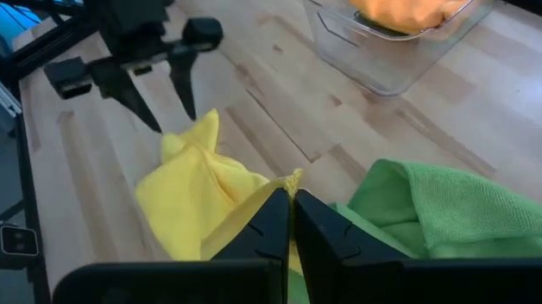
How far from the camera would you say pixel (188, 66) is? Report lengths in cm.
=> 32.6
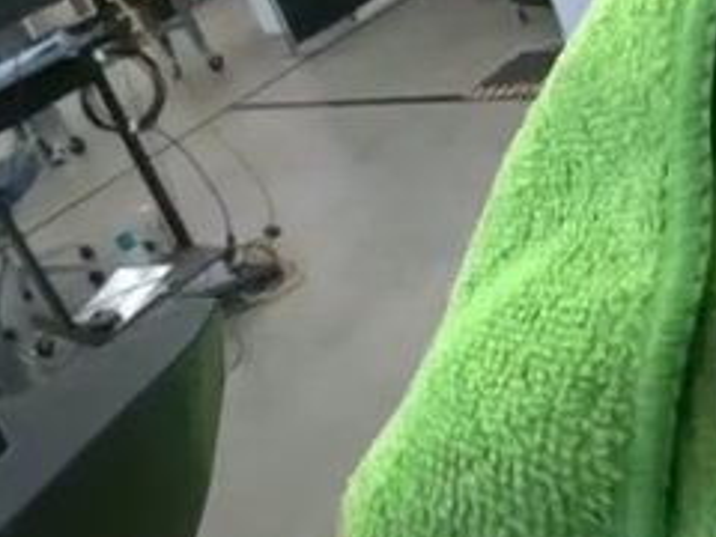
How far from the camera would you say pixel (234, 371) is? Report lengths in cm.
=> 278.9
